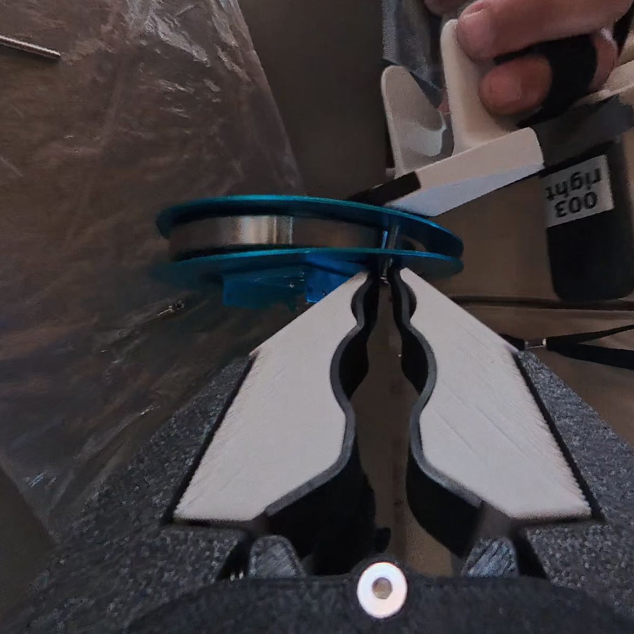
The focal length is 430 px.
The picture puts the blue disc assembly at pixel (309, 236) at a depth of 5.1 inches.
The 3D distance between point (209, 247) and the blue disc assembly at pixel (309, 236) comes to 1.2 inches.
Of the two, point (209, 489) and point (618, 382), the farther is point (618, 382).
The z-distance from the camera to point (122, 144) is 7.7 inches.
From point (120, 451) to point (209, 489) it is 5.3 inches.
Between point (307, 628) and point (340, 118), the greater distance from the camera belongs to point (340, 118).
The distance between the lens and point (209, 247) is 5.3 inches.
